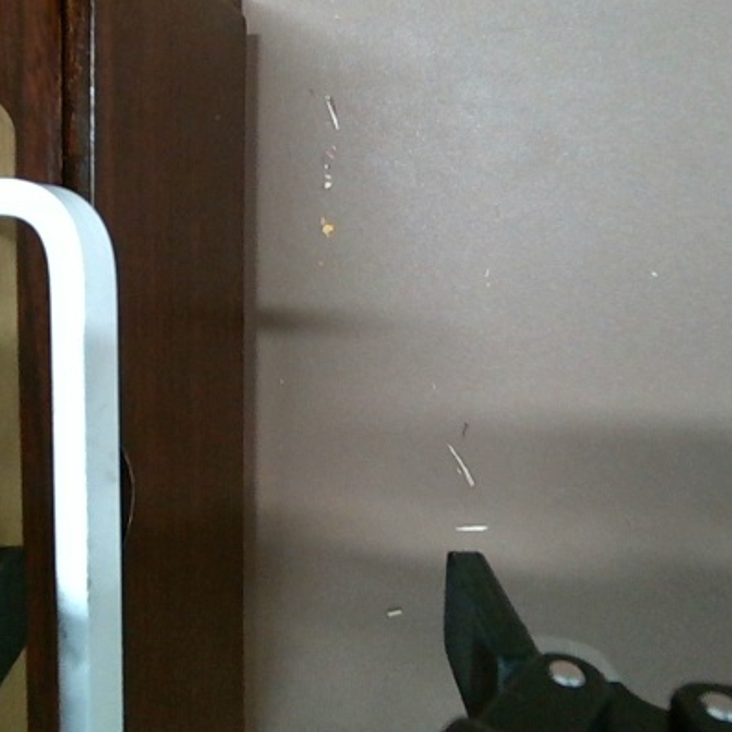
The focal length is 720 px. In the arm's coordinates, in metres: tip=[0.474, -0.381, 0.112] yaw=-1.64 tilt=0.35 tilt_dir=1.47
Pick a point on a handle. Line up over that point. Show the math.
Handle: at (82, 270)
Spot straight below the gripper: (363, 432)
Offset right in the picture ~ -0.015 m
Offset up in the picture ~ 0.070 m
Picture right, in the arm's axes = (cos(yaw), sin(yaw)) = (cos(-1.64), sin(-1.64)) = (-0.069, -0.998)
Picture up, in the arm's axes = (-sin(yaw), cos(yaw)) = (0.998, -0.069)
Move = offset right * picture right + offset up * picture up = -0.015 * (-0.069, -0.998) + 0.070 * (0.998, -0.069) = (0.071, 0.010) m
Target = tip + move = (0.474, -0.381) + (0.071, 0.010) = (0.545, -0.371) m
Distance to move = sqrt(0.071**2 + 0.010**2) = 0.072 m
Already lined up (within 0.02 m)? 0.072 >= 0.02, so no
